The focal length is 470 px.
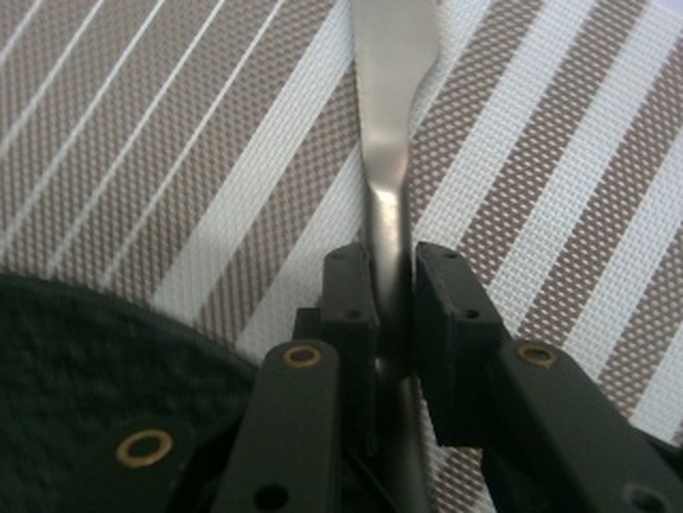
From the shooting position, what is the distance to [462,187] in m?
0.112

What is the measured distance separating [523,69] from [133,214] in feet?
0.333

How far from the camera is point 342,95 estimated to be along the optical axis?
0.345ft

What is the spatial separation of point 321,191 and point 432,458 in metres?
0.062

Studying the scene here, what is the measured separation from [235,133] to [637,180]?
0.325 ft

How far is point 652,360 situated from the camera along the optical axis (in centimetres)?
11.1

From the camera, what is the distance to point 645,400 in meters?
0.110

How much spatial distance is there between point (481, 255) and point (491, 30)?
5.6 cm

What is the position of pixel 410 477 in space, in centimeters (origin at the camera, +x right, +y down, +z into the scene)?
(1.3, 4.2, 8.7)

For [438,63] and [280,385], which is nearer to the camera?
[280,385]

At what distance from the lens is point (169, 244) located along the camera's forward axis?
110 millimetres

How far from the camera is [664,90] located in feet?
0.375

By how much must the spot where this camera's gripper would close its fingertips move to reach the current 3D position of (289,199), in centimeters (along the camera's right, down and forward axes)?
(-2.3, -2.0, -0.1)

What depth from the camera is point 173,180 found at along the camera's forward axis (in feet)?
0.365

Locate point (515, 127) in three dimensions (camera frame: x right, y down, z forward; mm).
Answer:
(43, -32, 113)

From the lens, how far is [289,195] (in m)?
0.112

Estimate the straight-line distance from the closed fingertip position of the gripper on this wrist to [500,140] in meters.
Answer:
0.045

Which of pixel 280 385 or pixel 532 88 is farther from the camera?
pixel 532 88

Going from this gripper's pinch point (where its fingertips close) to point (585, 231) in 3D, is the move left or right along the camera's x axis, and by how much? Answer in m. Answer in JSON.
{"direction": "right", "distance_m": 0.049}

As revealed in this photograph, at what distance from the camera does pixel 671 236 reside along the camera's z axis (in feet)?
0.368

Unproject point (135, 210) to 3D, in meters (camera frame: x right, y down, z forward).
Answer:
(-0.049, -0.011, 0.111)

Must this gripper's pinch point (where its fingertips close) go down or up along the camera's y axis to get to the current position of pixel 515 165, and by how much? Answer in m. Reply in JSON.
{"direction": "up", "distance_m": 0.029}

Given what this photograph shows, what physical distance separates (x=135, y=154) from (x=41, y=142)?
0.074 feet

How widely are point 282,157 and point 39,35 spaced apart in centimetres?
6.6

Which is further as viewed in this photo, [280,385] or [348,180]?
[348,180]
